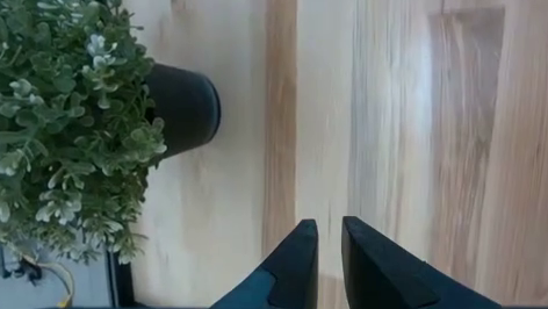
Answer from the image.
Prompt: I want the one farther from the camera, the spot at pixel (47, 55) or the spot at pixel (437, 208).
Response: The spot at pixel (437, 208).

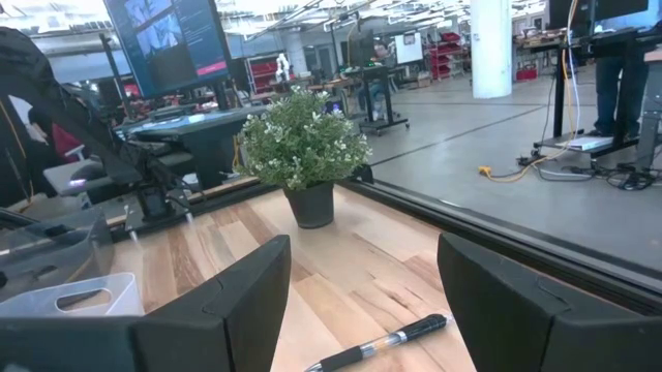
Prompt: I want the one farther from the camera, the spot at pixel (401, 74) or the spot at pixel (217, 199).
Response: The spot at pixel (401, 74).

